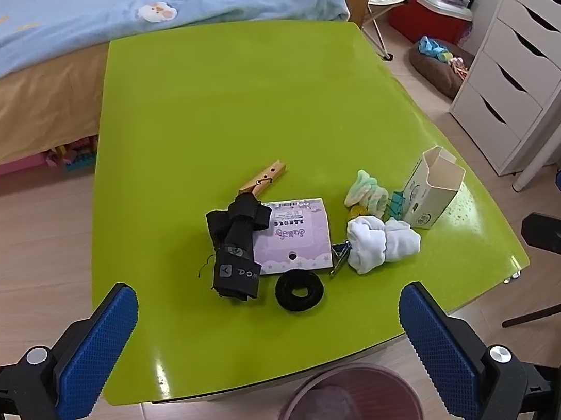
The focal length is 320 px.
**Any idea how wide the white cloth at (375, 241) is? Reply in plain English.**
0.042m, roughly.

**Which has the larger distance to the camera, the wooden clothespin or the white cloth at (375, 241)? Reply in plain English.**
The wooden clothespin is the farther one.

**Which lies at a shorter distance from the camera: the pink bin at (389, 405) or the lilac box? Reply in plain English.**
Pretty sure it's the lilac box.

